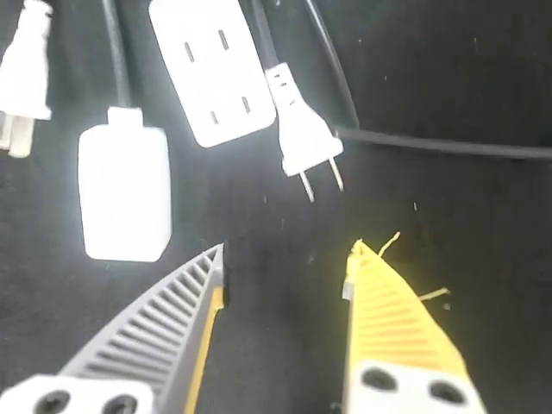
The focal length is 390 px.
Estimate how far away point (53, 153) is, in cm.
15.3
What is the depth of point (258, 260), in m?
0.17
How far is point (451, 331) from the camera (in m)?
0.19
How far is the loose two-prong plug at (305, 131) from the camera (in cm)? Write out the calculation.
True size ≈ 1.9 cm
Edge pixels: (279, 136), (328, 127)
Size in pixels = √((328 - 279)² + (136 - 127)²) = 50 px
Depth = focal length · true size / size in pixels = 390 · 1.9 / 50 = 14.8 cm
